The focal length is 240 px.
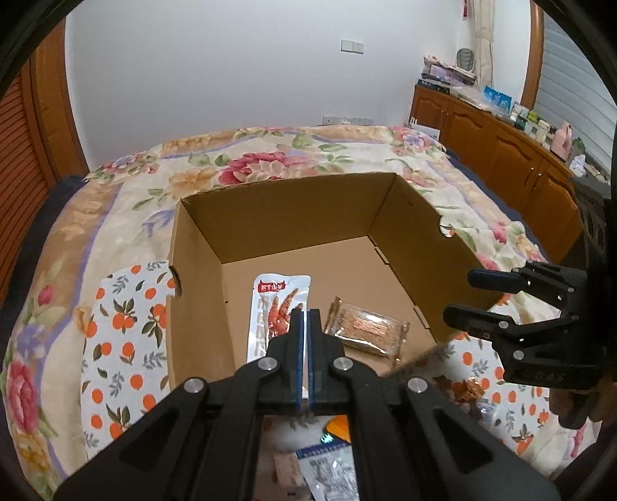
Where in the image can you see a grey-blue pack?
(328, 470)

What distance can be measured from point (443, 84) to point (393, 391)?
1.96 metres

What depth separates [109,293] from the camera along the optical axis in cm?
27.9

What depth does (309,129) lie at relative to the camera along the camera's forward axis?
79.0cm

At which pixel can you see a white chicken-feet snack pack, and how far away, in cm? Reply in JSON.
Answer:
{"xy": [270, 305], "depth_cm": 28.8}

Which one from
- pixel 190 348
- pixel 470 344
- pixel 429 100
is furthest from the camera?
pixel 429 100

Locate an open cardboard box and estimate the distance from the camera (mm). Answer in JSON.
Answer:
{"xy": [293, 216], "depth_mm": 330}

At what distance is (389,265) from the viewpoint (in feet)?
1.22

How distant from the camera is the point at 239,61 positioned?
3.486ft

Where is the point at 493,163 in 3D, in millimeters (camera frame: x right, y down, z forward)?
(1124, -557, 1014)

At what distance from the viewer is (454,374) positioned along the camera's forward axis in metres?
0.25

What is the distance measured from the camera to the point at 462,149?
1222 millimetres

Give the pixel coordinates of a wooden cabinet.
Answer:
[501,154]

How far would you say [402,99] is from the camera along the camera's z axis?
150.9 centimetres

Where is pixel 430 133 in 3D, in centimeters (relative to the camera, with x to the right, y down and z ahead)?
(92.5, -92.1, 142.7)

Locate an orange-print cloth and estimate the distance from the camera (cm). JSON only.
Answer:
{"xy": [123, 347], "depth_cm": 23.6}

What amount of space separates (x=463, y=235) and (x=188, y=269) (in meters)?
0.54

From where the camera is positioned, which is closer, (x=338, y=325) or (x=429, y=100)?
(x=338, y=325)

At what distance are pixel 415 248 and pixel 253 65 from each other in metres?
1.52

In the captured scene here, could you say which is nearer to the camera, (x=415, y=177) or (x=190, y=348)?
(x=190, y=348)

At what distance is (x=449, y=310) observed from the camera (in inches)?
5.79

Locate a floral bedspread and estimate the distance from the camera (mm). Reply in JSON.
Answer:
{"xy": [251, 162], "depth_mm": 642}

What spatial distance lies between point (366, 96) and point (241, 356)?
1865mm
